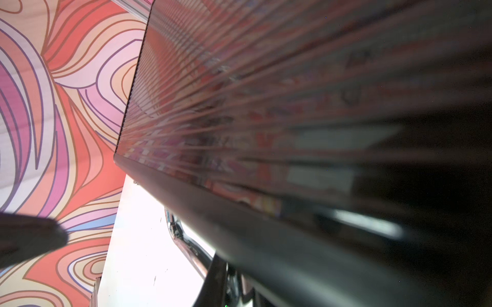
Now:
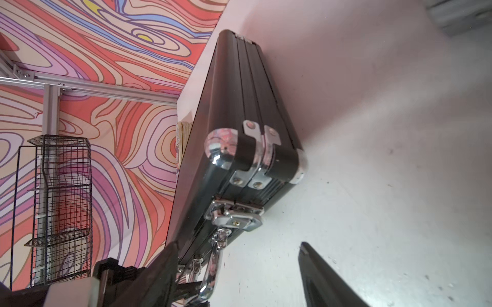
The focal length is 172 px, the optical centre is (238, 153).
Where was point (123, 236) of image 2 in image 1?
[24, 177]
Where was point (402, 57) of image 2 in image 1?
out of view
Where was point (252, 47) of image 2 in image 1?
out of view
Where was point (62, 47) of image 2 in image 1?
out of view
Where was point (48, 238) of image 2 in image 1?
out of view
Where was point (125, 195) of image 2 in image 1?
[44, 121]
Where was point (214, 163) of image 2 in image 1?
moved
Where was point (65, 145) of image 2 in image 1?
out of view
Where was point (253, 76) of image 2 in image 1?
out of view
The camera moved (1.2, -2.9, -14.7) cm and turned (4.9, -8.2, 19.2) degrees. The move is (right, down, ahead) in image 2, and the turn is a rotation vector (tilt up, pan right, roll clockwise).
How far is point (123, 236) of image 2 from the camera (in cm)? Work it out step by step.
In image 1: (24, 177)
Lens distortion: small, but non-square pixels can throw off triangulation
Depth ~ 59.0 cm
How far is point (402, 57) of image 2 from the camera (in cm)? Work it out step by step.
In image 1: out of view, so can't triangulate
Depth ~ 12.2 cm
